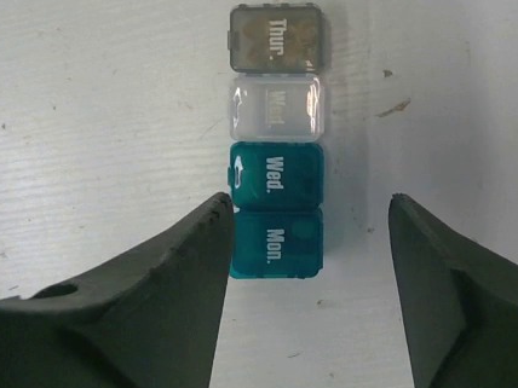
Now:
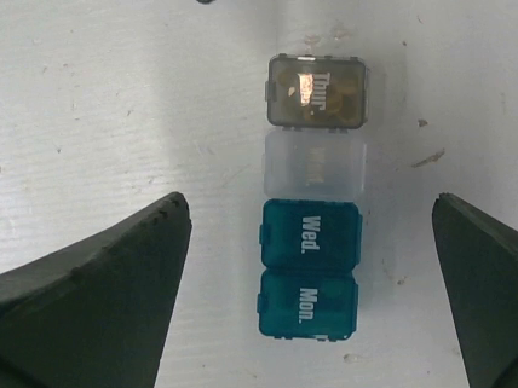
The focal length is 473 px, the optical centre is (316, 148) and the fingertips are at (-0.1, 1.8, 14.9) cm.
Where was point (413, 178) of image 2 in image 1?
[379, 127]
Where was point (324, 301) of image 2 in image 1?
[291, 241]
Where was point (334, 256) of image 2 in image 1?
[298, 195]
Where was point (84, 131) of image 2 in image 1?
[75, 89]
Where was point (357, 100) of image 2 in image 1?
[314, 45]
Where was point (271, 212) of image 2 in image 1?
[238, 154]
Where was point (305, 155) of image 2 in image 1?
[267, 99]
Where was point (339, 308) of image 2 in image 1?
[306, 247]
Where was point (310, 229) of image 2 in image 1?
[274, 169]
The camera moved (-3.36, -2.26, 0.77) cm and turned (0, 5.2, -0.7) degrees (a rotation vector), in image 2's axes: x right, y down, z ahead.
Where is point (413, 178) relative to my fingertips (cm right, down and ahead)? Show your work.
In image 1: (379, 127)
Lens distortion: small
With the camera's turn undone = (379, 127) rotated by (0, -5.2, 0.7) degrees = (336, 128)
Shift in x = 336 - 413 = -77 px
Pixels from centre = 336 - 316 = 20 px
Depth = (focal length * move right - pixels from centre * move ahead) / shift = (473 * (-3.36) - 20 * 0.77) / (-77) = (-1589.28 - 15.4) / (-77) = -1604.68 / (-77) = 20.8 cm
Right of the camera = (x - centre x) * depth / focal length = (413 - 316) * 20.8 / 473 = 4.3 cm
Down from the camera = (y - centre y) * depth / focal length = (178 - 148) * 20.8 / 473 = 1.3 cm
From the fingertips = (right, down, depth) - fingertips = (4.3, 1.3, 20.8) - (-0.1, 1.8, 14.9) = (4.4, -0.5, 5.9) cm
Between the fingers? no
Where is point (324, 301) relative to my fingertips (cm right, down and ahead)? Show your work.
In image 1: (291, 241)
Lens distortion: small
With the camera's turn undone = (291, 241) rotated by (0, -5.2, 0.7) degrees = (246, 241)
Shift in x = 246 - 324 = -78 px
Pixels from centre = 246 - 316 = -70 px
Depth = (focal length * move right - pixels from centre * move ahead) / shift = (473 * (-3.36) - (-70) * 0.77) / (-78) = (-1589.28 - (-53.9)) / (-78) = -1535.38 / (-78) = 19.7 cm
Right of the camera = (x - centre x) * depth / focal length = (324 - 316) * 19.7 / 473 = 0.3 cm
Down from the camera = (y - centre y) * depth / focal length = (301 - 148) * 19.7 / 473 = 6.4 cm
From the fingertips = (right, down, depth) - fingertips = (0.3, 6.4, 19.7) - (-0.1, 1.8, 14.9) = (0.4, 4.6, 4.8) cm
Between the fingers? no
